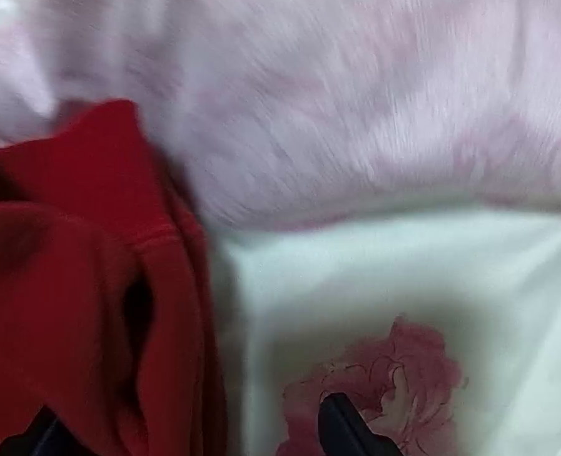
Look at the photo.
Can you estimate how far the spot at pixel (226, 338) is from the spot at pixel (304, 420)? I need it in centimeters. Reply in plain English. Taking depth into account, the spot at pixel (304, 420) and the spot at pixel (226, 338) are 4 centimeters apart.
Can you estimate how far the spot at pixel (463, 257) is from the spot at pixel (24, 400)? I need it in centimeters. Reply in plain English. Taking depth into account, the spot at pixel (24, 400) and the spot at pixel (463, 257) are 16 centimeters apart.
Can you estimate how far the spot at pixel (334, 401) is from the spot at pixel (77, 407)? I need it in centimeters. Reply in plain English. Taking depth into account, the spot at pixel (77, 407) and the spot at pixel (334, 401) are 7 centimeters apart.
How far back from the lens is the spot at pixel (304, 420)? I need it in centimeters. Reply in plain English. The spot at pixel (304, 420) has a depth from the camera of 13 centimeters.
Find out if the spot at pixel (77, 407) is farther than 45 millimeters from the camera Yes.
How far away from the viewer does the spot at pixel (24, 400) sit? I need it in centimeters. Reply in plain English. The range from the camera to the spot at pixel (24, 400) is 8 centimeters.
